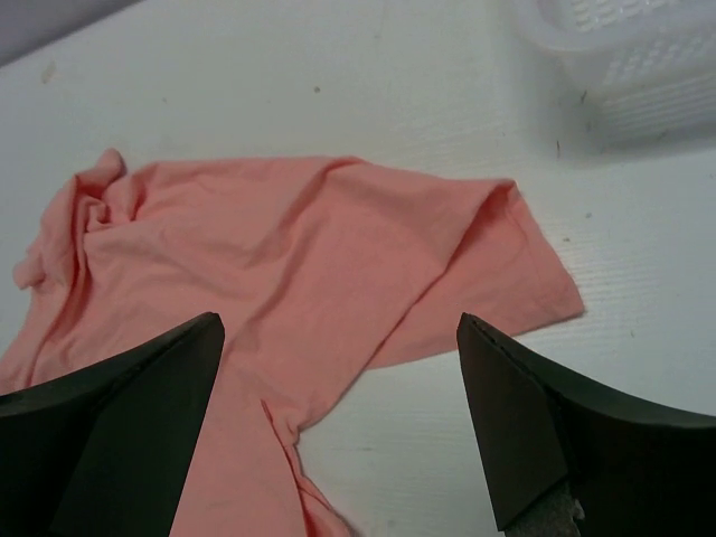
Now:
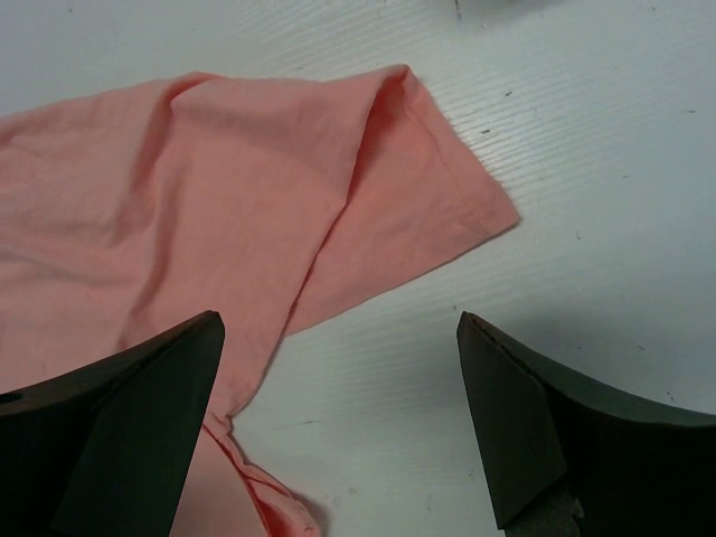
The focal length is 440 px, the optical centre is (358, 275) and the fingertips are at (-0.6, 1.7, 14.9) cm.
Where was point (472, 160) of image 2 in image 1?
[553, 257]
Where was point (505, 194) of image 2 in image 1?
[575, 288]
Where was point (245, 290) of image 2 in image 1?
[344, 323]
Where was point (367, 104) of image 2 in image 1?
[479, 200]
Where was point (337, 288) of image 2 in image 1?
[422, 336]
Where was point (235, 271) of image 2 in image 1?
[340, 306]
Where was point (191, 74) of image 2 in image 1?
[348, 157]
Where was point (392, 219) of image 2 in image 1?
[479, 290]
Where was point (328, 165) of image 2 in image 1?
[437, 239]
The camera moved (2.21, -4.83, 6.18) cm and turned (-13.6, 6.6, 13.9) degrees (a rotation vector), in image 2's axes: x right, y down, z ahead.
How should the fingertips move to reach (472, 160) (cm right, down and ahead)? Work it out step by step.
In image 1: (553, 257)
Lens distortion: small
Without the rotation = (553, 257) rotated by (13.6, -6.6, -13.9) degrees = (481, 112)
Shift in y = 112 - 160 = -48 px
Pixels from centre = 112 - 275 = -163 px
Depth = (focal length * move down - pixels from centre * move ahead) / shift = (440 * (-4.83) - (-163) * 6.18) / (-48) = (-2125.2 - (-1007.34)) / (-48) = -1117.86 / (-48) = 23.3 cm
Right of the camera = (x - centre x) * depth / focal length = (472 - 358) * 23.3 / 440 = 6.0 cm
Down from the camera = (y - centre y) * depth / focal length = (160 - 275) * 23.3 / 440 = -6.1 cm
From the fingertips = (right, down, depth) - fingertips = (6.0, -6.1, 23.3) - (-0.6, 1.7, 14.9) = (6.6, -7.8, 8.4) cm
If I closed now, would that point be between the fingertips? no
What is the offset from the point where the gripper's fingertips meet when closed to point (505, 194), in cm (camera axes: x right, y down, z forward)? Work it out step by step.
In image 1: (575, 288)
Lens distortion: small
Without the rotation = (575, 288) rotated by (13.6, -6.6, -13.9) degrees = (506, 139)
Shift in y = 139 - 194 = -55 px
Pixels from centre = 139 - 275 = -136 px
Depth = (focal length * move down - pixels from centre * move ahead) / shift = (440 * (-4.83) - (-136) * 6.18) / (-55) = (-2125.2 - (-840.48)) / (-55) = -1284.72 / (-55) = 23.4 cm
Right of the camera = (x - centre x) * depth / focal length = (505 - 358) * 23.4 / 440 = 7.8 cm
Down from the camera = (y - centre y) * depth / focal length = (194 - 275) * 23.4 / 440 = -4.3 cm
From the fingertips = (right, down, depth) - fingertips = (7.8, -4.3, 23.4) - (-0.6, 1.7, 14.9) = (8.4, -6.0, 8.5) cm
If I closed now, would that point be between the fingertips? no
